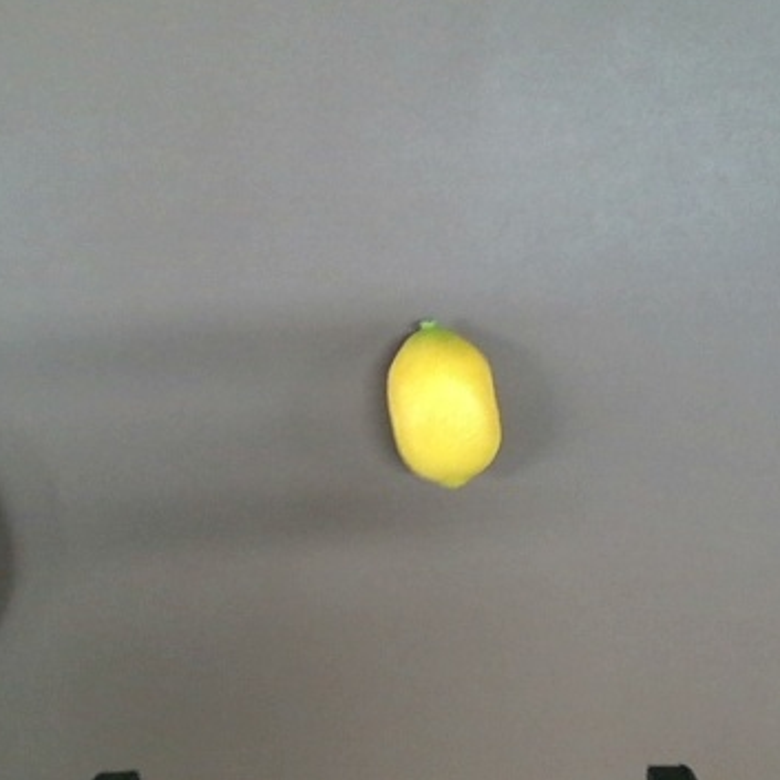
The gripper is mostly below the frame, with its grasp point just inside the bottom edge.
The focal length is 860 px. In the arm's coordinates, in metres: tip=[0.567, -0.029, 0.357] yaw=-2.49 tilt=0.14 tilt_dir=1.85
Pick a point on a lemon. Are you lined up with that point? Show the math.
Lemon: pixel (445, 425)
Spot straight below the gripper: (456, 440)
Error right in the picture ≈ -0.006 m
Error up in the picture ≈ 0.009 m
Picture right, in the arm's axes = (cos(yaw), sin(yaw)) = (cos(-2.49), sin(-2.49)) = (-0.795, -0.606)
Picture up, in the arm's axes = (-sin(yaw), cos(yaw)) = (0.606, -0.795)
Move = error right × picture right + error up × picture up = -0.006 × (-0.795, -0.606) + 0.009 × (0.606, -0.795) = (0.010, -0.004) m
New position = tip + move = (0.567, -0.029) + (0.010, -0.004) = (0.577, -0.033) m
Length of the move = √(0.010² + (-0.004)²) = 0.011 m
Lined up (within 0.02 m)? 0.011 < 0.02, so yes
